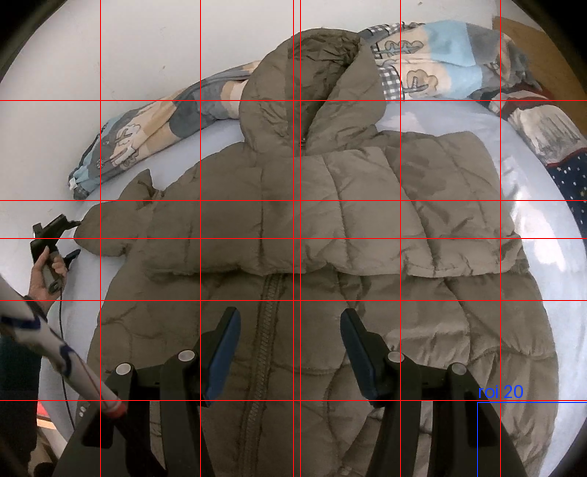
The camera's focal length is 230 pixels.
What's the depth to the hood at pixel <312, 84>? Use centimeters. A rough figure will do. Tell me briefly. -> Roughly 35 centimetres from the viewpoint.
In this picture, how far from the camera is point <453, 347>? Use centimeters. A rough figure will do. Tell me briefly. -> Around 12 centimetres.
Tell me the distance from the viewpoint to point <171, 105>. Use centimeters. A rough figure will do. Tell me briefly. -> About 48 centimetres.
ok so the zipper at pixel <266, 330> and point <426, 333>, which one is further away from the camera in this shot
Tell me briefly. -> the zipper at pixel <266, 330>
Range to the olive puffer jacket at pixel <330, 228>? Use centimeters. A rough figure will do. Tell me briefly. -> 18 centimetres from the camera.
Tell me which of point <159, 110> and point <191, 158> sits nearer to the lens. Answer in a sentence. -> The closer one is point <191, 158>.
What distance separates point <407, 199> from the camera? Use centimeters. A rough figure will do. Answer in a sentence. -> It's 19 centimetres away.
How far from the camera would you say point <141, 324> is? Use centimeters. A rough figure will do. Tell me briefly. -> 19 centimetres, roughly.
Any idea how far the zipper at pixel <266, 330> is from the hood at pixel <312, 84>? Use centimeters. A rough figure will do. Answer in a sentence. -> It's about 43 centimetres.
